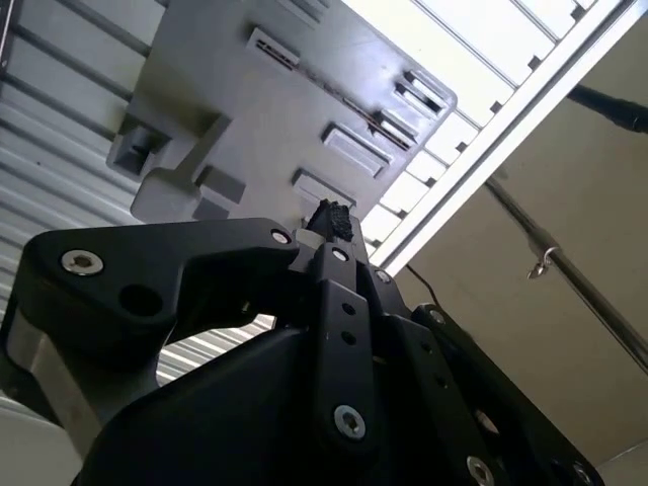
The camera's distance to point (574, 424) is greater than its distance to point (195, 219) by 1.621 metres.
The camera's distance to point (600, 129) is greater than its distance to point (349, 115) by 0.812 metres.
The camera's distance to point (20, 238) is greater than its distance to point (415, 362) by 0.300 metres.
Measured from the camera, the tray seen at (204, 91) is 0.310 metres away.
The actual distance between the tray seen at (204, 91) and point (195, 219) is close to 0.101 metres.
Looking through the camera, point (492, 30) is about 0.295 metres away.
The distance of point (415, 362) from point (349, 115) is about 0.267 metres.
